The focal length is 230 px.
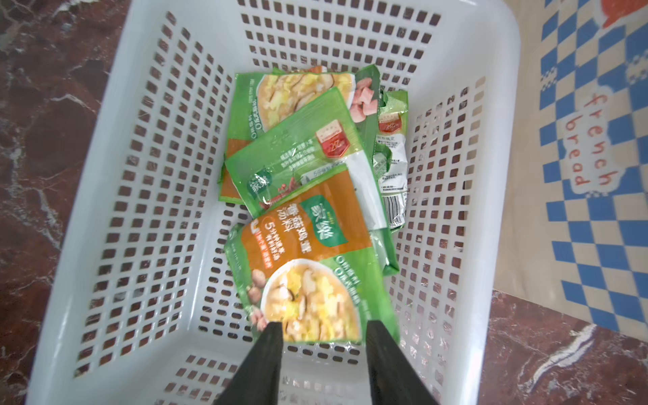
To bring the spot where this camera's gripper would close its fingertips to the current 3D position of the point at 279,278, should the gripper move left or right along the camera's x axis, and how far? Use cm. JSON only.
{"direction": "left", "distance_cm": 3.9}

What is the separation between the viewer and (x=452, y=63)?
19.0 centimetres

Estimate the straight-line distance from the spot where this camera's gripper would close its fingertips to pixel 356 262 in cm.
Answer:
8.8

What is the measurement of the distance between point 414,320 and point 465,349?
0.048m

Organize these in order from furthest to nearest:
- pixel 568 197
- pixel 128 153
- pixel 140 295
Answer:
pixel 140 295, pixel 128 153, pixel 568 197

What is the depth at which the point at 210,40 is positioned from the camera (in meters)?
0.203

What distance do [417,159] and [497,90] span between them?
8.1cm

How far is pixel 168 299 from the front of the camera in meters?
0.209

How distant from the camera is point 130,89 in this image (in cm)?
15.4

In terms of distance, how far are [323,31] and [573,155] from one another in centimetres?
19.7

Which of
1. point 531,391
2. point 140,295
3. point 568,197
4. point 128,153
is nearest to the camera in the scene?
point 568,197

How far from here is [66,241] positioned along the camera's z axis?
14.2 centimetres

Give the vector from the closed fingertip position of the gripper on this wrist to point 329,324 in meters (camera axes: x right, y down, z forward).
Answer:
(0.005, 0.046, 0.094)

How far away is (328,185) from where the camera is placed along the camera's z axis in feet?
0.613

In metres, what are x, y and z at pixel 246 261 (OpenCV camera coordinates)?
(-0.073, 0.053, 0.216)

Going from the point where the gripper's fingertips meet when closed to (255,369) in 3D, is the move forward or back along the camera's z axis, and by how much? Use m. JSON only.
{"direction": "back", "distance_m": 0.028}

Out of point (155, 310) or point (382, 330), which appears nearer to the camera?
point (382, 330)

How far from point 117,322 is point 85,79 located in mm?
263

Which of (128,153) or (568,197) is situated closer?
(568,197)

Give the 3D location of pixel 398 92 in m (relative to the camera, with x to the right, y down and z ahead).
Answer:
(0.077, -0.105, 0.233)

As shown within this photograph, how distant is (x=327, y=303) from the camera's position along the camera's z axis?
0.190 metres

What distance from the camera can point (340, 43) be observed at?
0.204m

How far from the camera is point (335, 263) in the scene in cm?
18.6

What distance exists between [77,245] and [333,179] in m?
0.175

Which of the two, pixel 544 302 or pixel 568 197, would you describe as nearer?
pixel 568 197

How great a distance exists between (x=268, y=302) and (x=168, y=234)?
105 mm

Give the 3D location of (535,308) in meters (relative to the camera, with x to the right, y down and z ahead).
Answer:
(0.230, 0.109, 0.246)
